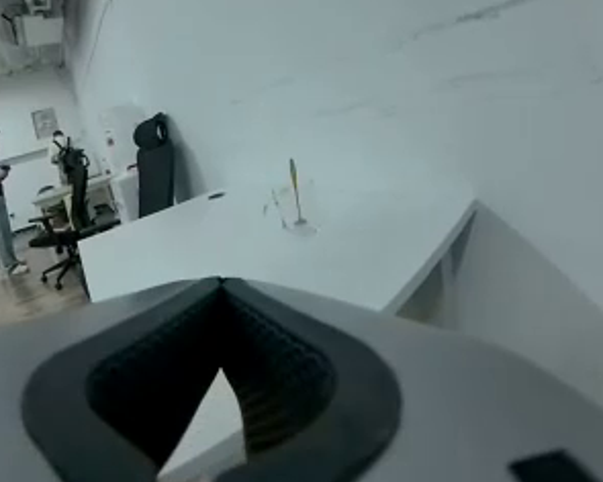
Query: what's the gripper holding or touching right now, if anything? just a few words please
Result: nothing, it looks empty
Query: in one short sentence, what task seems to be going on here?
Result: the gripper seems to be facing a clear container with a thin yellow utensil in it, perhaps to pick something up.
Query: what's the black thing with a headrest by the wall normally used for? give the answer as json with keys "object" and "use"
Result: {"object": "office chair", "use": "sitting on, usually at a desk"}
Query: quick check: the spot at (268,35) or the cup at pixel (295,213) closer to cam? Answer in JSON.
Result: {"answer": "cup at pixel (295,213)"}
Query: how far away is the spot at (105,64) from the camera in this shot
Use feet. No need to be exact. Answer in JSON.
Result: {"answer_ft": 7}
